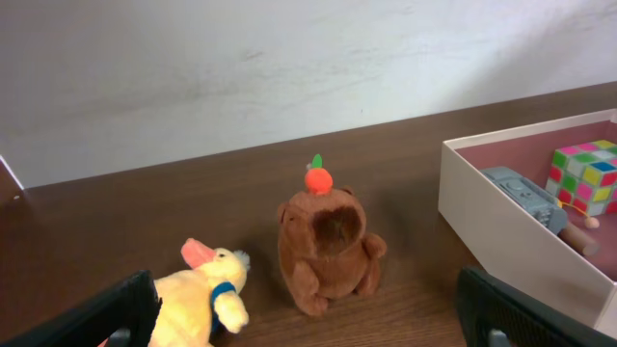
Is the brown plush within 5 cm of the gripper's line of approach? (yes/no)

No

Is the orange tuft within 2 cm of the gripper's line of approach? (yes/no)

No

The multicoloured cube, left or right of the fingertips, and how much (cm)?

Right by 28.1 cm

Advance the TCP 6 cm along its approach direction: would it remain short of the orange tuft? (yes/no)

Yes

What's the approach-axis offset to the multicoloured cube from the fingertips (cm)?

Approx. 21.3 cm

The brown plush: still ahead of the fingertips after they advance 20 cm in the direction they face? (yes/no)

No

